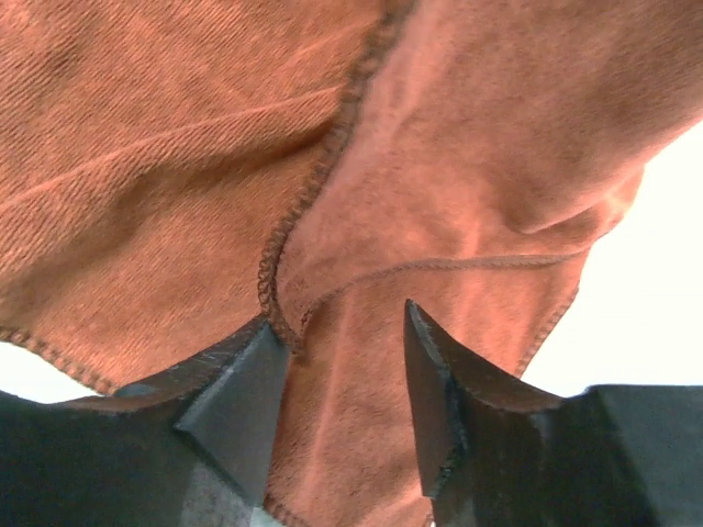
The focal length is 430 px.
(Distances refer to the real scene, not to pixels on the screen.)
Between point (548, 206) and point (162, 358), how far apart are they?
0.156 metres

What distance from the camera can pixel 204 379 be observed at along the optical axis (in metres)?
0.083

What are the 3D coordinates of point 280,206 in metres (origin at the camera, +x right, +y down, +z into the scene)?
(-0.030, -0.021, 0.166)

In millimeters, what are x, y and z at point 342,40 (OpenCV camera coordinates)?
(-8, -94, 183)

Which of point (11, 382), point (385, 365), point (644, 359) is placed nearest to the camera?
point (11, 382)

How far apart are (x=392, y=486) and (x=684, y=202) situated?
25.5 cm

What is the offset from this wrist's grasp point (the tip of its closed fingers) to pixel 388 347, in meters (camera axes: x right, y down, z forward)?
(0.017, 0.018, 0.031)

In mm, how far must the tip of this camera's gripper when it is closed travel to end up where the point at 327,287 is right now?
23

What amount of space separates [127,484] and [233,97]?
14.1cm

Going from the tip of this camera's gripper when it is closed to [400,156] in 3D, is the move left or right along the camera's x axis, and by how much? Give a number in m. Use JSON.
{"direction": "right", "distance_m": 0.021}

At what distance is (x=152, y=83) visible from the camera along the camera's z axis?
0.150 meters

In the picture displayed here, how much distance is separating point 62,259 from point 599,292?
247 mm

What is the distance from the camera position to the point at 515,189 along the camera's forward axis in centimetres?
17.5

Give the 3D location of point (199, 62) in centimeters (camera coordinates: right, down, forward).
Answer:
(-5.9, -7.3, 15.8)

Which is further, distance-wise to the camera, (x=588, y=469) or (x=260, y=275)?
(x=260, y=275)

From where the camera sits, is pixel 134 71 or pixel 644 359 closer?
pixel 134 71

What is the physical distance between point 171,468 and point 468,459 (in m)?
0.043

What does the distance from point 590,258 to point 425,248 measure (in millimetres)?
110

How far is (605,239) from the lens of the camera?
0.241 metres

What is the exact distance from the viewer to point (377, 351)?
0.178 metres

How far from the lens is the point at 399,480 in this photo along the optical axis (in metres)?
0.178

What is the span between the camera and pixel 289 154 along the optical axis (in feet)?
0.544

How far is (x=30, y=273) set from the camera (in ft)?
0.429

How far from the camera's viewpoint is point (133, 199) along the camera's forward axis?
0.141 metres

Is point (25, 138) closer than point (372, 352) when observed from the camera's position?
Yes

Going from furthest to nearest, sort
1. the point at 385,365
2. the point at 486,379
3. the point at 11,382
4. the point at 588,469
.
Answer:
the point at 385,365 > the point at 11,382 > the point at 486,379 > the point at 588,469

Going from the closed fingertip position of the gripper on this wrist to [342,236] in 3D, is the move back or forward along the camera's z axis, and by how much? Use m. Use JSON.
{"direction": "forward", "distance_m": 0.020}
